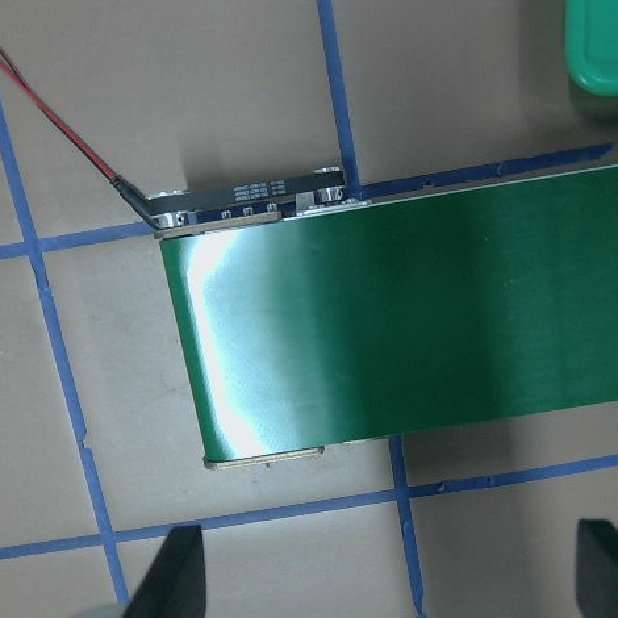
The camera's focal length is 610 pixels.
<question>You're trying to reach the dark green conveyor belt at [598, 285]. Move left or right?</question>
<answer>Right.</answer>
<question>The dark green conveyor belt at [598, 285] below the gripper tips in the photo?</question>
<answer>Nope.</answer>
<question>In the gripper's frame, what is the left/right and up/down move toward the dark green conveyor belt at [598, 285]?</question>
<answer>5.9 inches right, then 2.1 inches up.</answer>
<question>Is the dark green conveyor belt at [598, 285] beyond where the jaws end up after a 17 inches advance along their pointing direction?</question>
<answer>Nope.</answer>
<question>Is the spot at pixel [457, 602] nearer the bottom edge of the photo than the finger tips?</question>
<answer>Yep.</answer>
